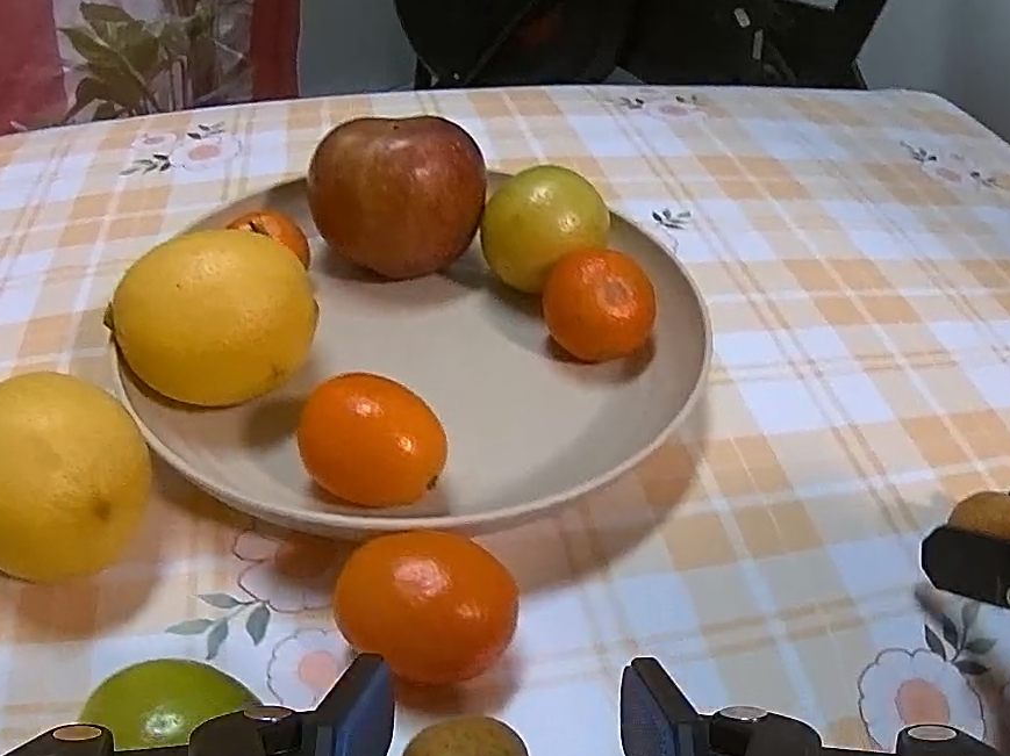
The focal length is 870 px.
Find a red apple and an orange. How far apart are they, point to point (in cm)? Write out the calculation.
Red apple: pixel (395, 196), depth ≈ 28.7 cm
Orange: pixel (423, 606), depth ≈ 19.3 cm
Difference in the image plane ≈ 12.6 cm
Depth difference = 28.7 − 19.3 = 9.4 cm
Total distance = √(difference in the image plane² + depth difference²) = √(12.6² + 9.4²) = 15.7 cm
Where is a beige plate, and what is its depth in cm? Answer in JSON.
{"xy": [673, 403], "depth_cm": 26.2}
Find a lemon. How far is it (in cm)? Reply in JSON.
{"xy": [210, 316], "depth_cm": 23.8}
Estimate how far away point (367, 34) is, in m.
1.51
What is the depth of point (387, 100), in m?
0.47
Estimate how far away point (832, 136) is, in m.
0.47
